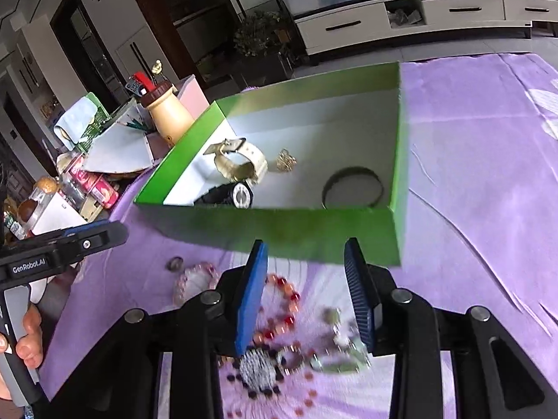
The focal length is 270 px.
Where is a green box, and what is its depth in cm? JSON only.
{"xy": [336, 120], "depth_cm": 35.0}
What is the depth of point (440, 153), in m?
0.251
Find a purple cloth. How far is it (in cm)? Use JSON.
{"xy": [532, 218], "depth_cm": 16.2}
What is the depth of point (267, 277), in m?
0.218
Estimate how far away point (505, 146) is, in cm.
22.2
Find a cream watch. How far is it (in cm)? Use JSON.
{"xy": [252, 171], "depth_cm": 30.8}
